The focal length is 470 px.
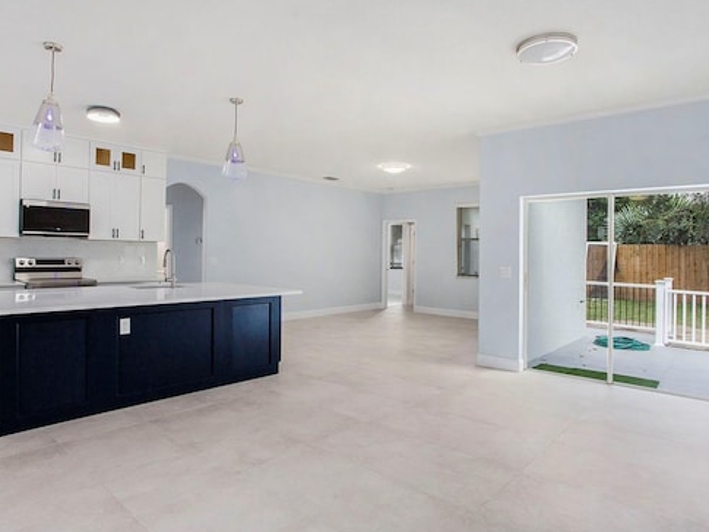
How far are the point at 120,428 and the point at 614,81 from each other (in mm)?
4683

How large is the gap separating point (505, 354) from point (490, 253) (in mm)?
1137

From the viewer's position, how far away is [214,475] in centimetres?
275

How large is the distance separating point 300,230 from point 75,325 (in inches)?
227

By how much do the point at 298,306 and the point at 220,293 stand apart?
458cm

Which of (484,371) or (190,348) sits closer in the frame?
(190,348)

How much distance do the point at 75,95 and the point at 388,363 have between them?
4.24 metres

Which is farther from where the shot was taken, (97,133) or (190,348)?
(97,133)

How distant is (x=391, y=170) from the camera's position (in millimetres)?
7124

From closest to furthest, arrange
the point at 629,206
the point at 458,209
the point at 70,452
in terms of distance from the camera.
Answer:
the point at 70,452
the point at 629,206
the point at 458,209

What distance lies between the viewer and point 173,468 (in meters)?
2.83

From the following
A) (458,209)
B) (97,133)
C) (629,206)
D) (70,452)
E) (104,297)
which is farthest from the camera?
(458,209)

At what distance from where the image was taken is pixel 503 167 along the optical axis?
209 inches

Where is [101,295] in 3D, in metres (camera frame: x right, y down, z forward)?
(-2.14, 0.25, 3.97)

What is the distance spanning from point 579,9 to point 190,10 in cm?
229

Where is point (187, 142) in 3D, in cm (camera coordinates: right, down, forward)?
(-221, -164, 619)

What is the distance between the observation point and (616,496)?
260cm

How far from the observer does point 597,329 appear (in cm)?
525

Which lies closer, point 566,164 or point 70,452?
point 70,452

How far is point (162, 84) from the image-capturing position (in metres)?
4.00

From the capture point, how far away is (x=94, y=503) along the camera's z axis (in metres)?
2.42

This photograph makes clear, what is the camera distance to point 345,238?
10112 millimetres

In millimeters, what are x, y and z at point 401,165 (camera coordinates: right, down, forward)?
(691, -1491, 6993)
